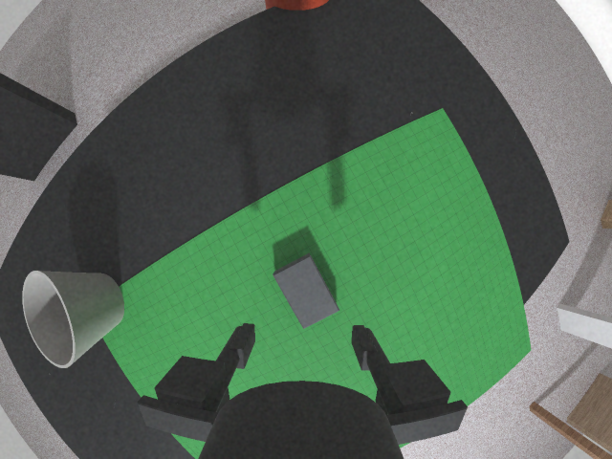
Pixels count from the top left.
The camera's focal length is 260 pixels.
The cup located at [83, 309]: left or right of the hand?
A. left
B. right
A
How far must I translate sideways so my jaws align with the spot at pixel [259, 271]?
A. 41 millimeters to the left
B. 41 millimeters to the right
A
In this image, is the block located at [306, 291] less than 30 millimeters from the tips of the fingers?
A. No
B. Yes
A
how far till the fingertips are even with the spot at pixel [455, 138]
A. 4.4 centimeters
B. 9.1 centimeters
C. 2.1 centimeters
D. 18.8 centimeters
B
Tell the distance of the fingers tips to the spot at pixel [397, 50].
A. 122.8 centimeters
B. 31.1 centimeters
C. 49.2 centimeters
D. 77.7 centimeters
B
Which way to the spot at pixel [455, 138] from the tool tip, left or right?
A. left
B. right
B
